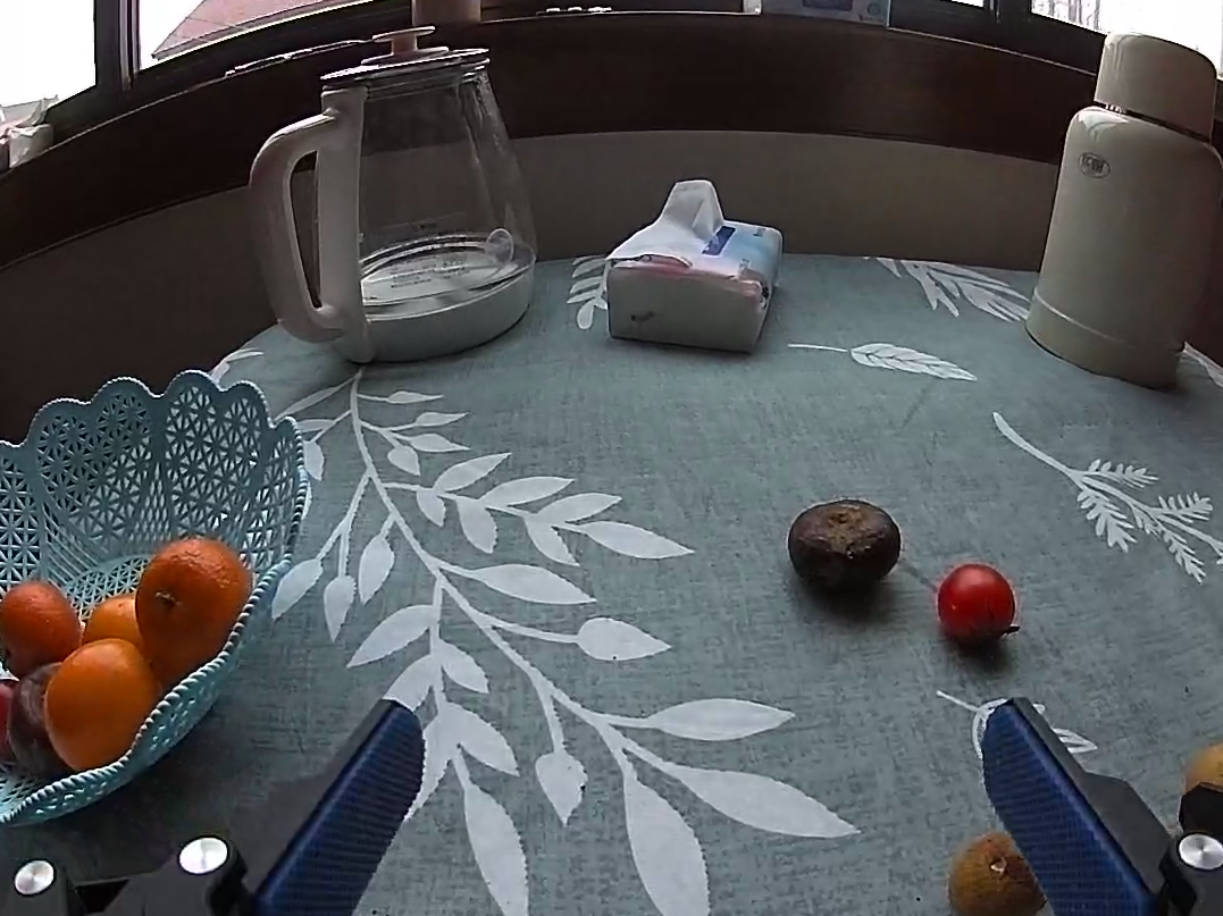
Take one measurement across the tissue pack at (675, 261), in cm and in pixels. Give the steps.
Actual span ≈ 10.4 cm
Opposite edges: (610, 254), (778, 274)
Apparent span = sqrt((778 - 610)^2 + (274 - 254)^2) = 169 px
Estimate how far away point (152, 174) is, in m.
0.48
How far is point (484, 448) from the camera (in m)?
0.31
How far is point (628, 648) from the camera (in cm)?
22.0
